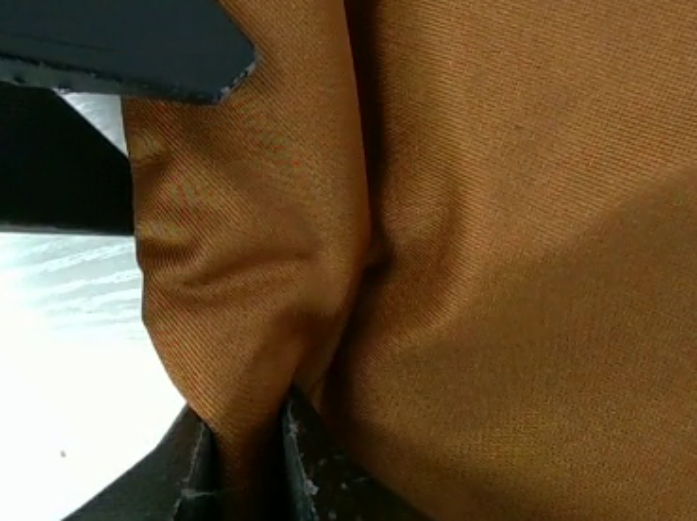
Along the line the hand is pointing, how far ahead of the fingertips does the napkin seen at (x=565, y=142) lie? Approximately 17 mm
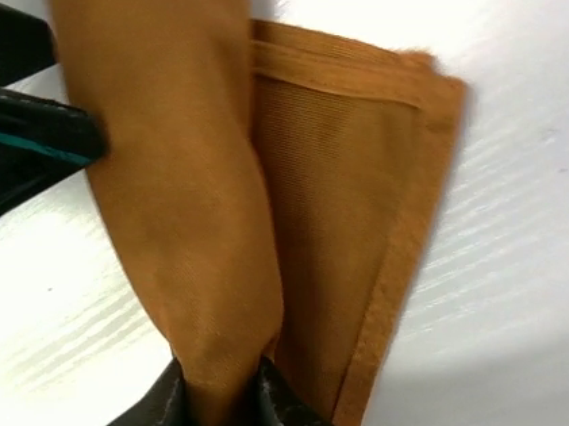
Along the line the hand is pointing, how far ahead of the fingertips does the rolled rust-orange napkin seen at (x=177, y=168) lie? Approximately 21 mm
